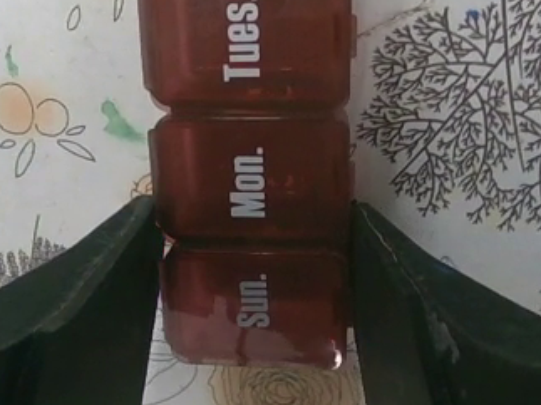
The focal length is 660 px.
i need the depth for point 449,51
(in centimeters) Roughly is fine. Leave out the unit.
14
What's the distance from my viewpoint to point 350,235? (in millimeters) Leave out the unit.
138
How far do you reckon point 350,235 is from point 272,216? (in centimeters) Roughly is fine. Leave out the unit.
2
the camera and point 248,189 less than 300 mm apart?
Yes.
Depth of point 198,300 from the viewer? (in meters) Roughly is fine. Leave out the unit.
0.14
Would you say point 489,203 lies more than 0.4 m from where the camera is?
No.
